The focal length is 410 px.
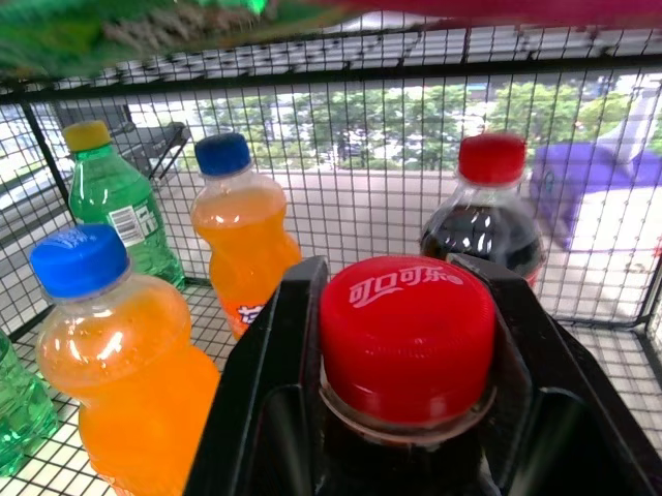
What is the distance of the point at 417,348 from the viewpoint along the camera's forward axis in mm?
63

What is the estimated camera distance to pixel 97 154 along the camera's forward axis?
0.297 m

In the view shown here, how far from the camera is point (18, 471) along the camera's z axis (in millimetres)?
255

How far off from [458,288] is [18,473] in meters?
0.313

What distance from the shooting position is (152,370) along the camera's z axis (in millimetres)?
160

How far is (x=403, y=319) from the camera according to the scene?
0.224 feet

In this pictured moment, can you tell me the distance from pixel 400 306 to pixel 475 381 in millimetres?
17

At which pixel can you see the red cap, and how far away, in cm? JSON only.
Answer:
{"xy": [405, 335], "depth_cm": 6.5}

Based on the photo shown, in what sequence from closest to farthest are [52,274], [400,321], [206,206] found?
[400,321]
[52,274]
[206,206]

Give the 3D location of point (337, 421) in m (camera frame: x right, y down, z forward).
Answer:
(0.002, 0.032, 0.075)

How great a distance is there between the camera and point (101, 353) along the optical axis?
0.146 meters

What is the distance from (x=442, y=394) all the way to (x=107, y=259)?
0.426 ft

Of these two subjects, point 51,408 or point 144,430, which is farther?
point 51,408

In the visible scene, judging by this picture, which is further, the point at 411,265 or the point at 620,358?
the point at 620,358

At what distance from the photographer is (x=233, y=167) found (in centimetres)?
23.4

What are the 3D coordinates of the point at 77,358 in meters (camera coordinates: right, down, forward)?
(-0.088, 0.040, 0.144)

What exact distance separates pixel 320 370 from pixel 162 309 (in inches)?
4.38

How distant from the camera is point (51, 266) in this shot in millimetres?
137
